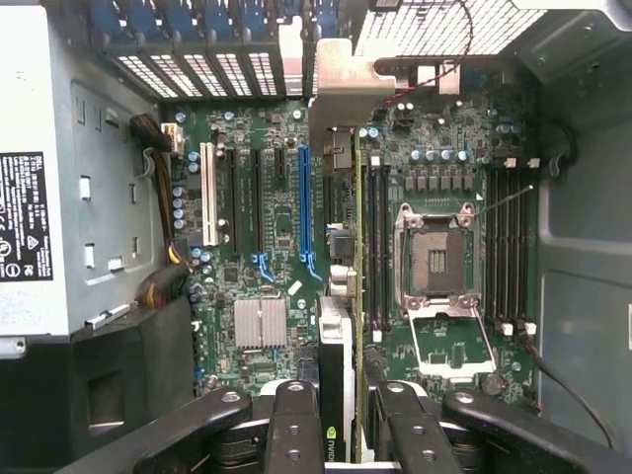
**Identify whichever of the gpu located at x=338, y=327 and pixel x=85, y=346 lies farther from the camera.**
pixel x=85, y=346

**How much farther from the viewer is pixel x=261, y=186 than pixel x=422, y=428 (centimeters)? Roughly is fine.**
~25 centimeters

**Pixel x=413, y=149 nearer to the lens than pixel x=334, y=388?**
no

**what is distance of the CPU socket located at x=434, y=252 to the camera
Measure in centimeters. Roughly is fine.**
~34 centimeters

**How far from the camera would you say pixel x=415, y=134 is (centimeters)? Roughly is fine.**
~34 centimeters

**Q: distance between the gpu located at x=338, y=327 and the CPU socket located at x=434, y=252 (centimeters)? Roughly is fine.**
~23 centimeters

